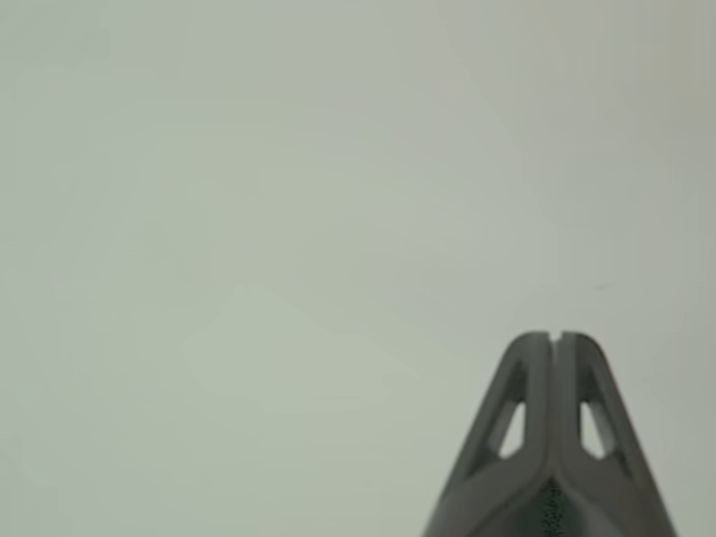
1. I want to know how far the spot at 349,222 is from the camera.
75.0 centimeters
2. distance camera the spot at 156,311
83.1 centimeters
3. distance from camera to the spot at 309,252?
77.2 centimeters
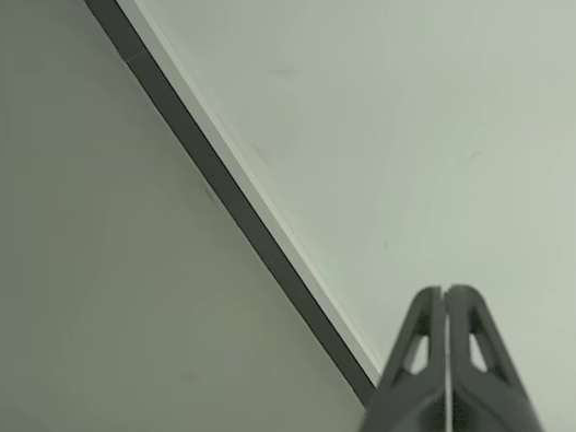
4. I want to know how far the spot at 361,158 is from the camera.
74.4 centimeters
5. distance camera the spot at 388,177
74.2 centimeters
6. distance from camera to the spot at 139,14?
76.4 centimeters
